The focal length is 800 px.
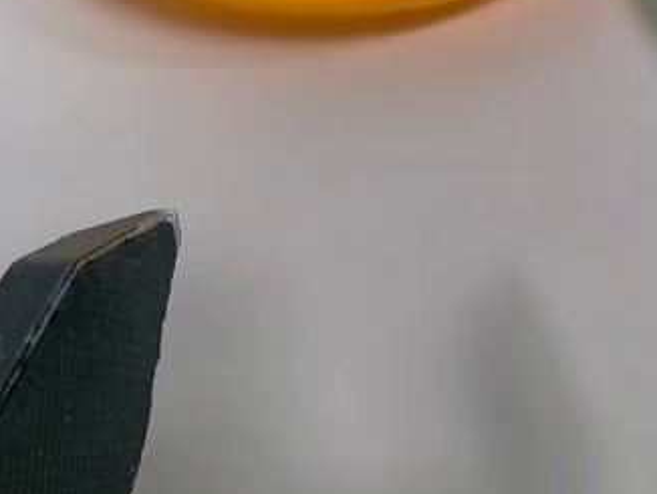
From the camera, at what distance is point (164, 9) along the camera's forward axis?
22.6cm

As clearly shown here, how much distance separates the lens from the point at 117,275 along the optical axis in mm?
85

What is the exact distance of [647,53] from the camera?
0.653 ft

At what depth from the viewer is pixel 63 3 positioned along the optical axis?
0.761ft

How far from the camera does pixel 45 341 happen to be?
7.0 centimetres

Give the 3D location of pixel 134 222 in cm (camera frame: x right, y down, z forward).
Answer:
(-2.3, -0.3, 9.7)

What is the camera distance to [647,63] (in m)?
0.197

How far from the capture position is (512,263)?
6.45 inches

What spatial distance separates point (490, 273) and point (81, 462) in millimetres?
105

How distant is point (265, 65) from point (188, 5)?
3.6cm

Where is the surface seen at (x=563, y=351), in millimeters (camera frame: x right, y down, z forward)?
(44, 20, 150)

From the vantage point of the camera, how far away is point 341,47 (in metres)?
0.211

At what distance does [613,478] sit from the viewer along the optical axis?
13.3 centimetres

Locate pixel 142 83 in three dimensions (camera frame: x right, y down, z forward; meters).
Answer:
(-0.049, -0.043, 0.208)
